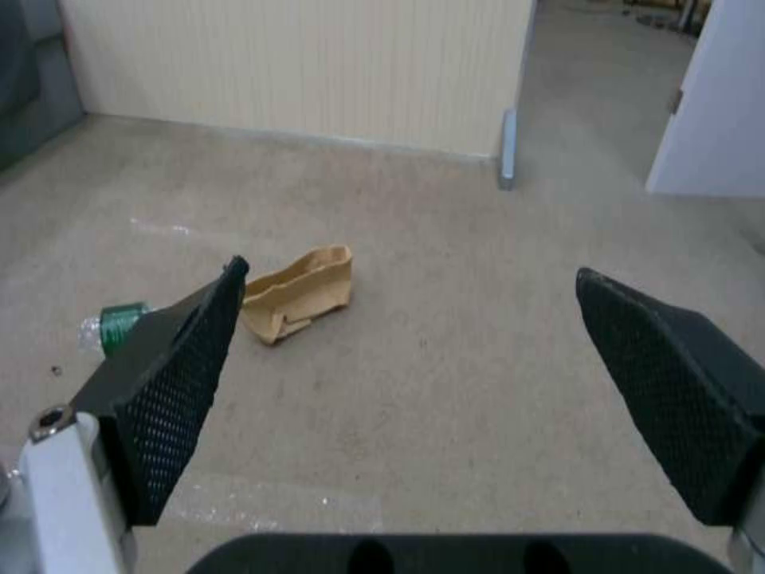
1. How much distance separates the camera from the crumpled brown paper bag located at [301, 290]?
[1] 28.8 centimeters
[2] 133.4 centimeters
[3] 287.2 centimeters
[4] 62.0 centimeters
[4]
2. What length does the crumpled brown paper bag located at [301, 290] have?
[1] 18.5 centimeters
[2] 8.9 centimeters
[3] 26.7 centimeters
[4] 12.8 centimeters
[1]
